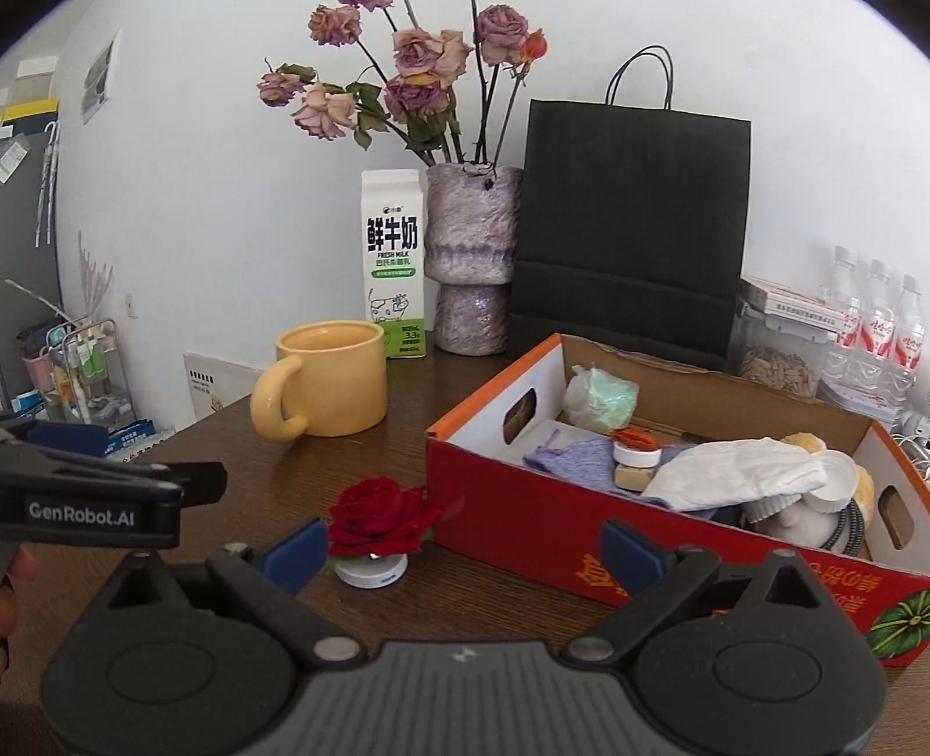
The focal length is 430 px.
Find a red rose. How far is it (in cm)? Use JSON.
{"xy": [379, 518], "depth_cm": 20.5}
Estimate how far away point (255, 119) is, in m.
0.659
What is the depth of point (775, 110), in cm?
33.6
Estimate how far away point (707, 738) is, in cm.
3.4
